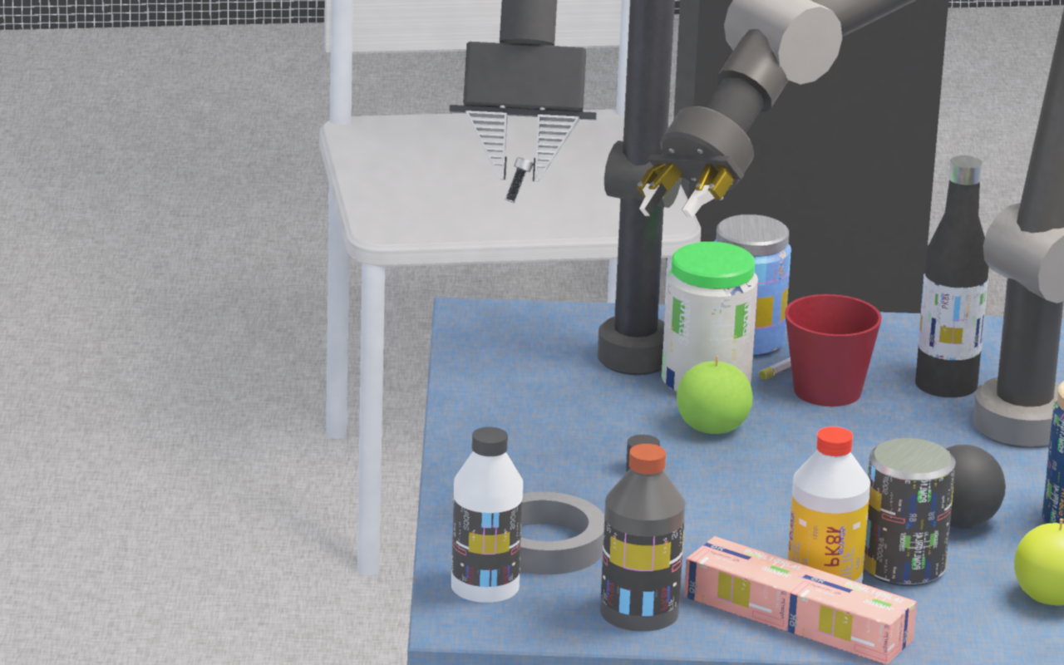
Q1. Find the depth of pixel [829, 400].
(A) 11.77 meters (B) 2.01 meters (C) 6.53 meters (D) 3.63 meters
A1. (D) 3.63 meters

Q2. Which is closer to the camera if you compare pixel [256, 567] and the bottle seen at [830, 509]?
(A) pixel [256, 567] (B) the bottle seen at [830, 509]
A2. (B) the bottle seen at [830, 509]

Q3. Is pixel [97, 236] at a shallower depth than the can seen at [908, 511]?
(A) No (B) Yes
A3. (A) No

Q4. Depth reading at the ball seen at [975, 486]?
(A) 4.77 meters (B) 3.38 meters (C) 2.39 meters (D) 1.69 meters
A4. (B) 3.38 meters

